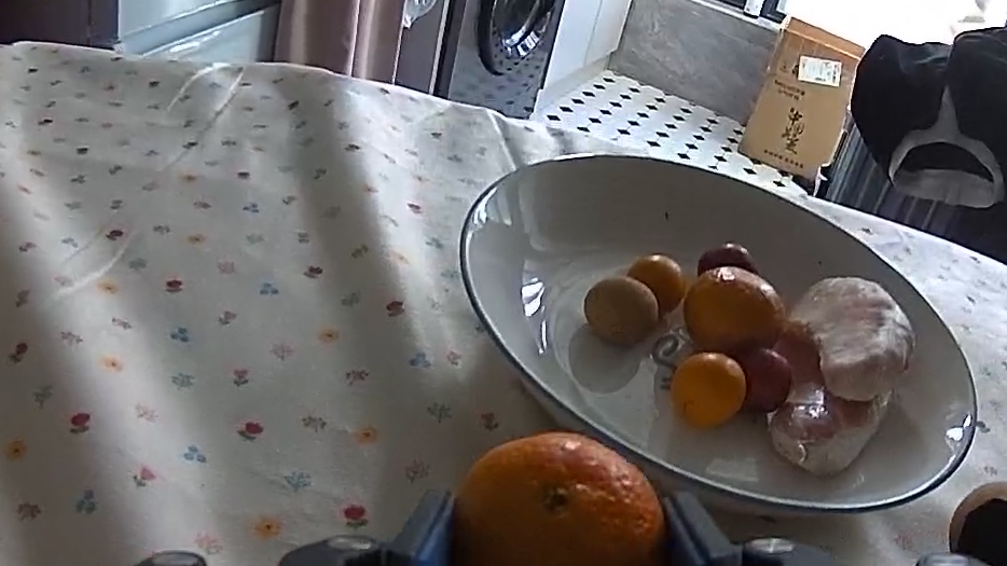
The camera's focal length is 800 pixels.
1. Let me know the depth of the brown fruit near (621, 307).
11.5in
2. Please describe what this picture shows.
A gripper holds an orange fruit over a table with a flower-patterned cloth, beside a pale dish containing several small round items and garlic bulbs, with a tiled floor and a cardboard box in the background.
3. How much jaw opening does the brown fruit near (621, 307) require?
1.0in
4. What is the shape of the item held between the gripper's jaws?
Round, roughly spherical
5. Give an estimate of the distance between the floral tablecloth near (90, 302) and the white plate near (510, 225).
6.3in
